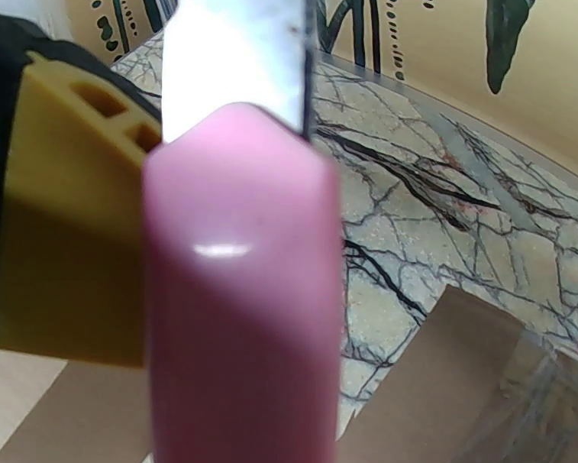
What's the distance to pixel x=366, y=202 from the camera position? Around 481 mm
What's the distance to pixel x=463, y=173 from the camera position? Around 489 mm
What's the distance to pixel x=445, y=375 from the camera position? Around 214 mm
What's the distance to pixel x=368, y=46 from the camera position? Around 590 mm
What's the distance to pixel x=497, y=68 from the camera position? Around 481 mm
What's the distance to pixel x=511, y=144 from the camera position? Around 505 mm
